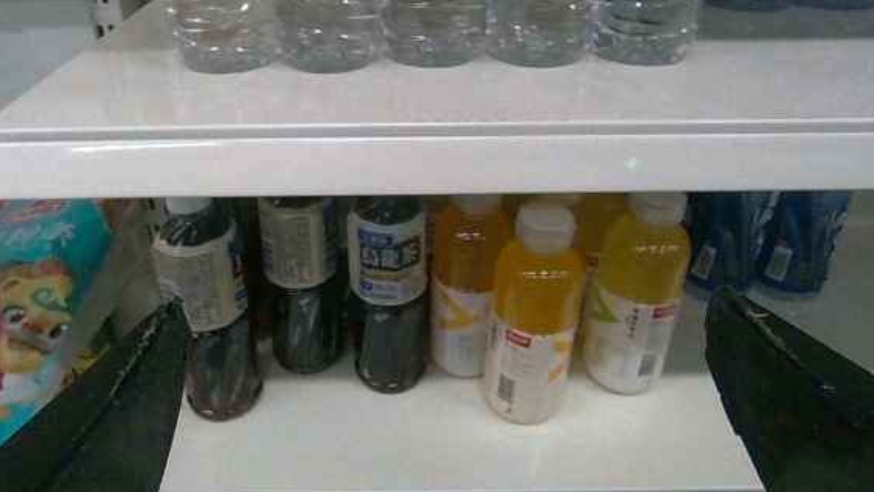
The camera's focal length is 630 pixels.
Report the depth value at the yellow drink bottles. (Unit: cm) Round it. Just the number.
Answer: 45
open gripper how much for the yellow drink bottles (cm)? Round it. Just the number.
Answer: 6
